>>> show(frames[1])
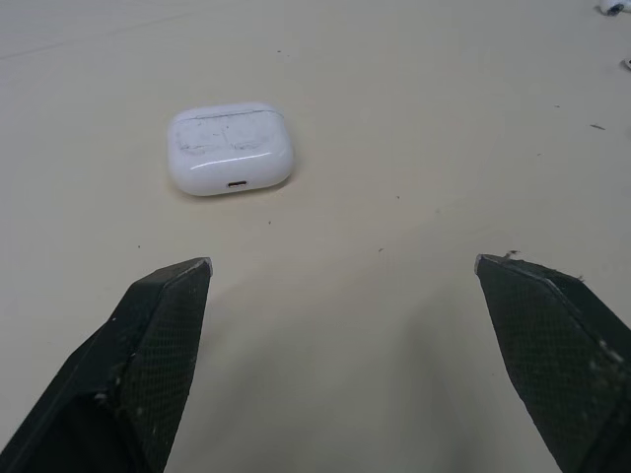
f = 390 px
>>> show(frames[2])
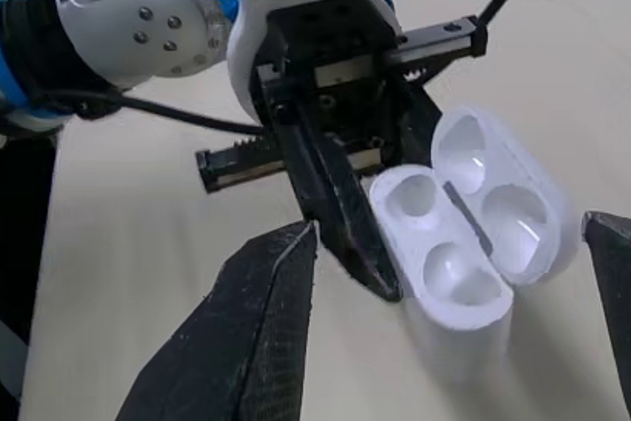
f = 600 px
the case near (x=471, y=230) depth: 0.13m
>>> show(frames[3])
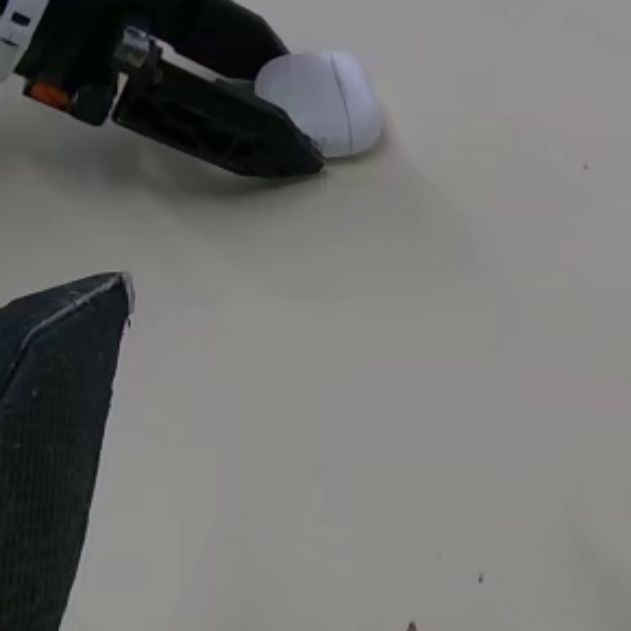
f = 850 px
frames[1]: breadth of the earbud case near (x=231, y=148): 0.05m
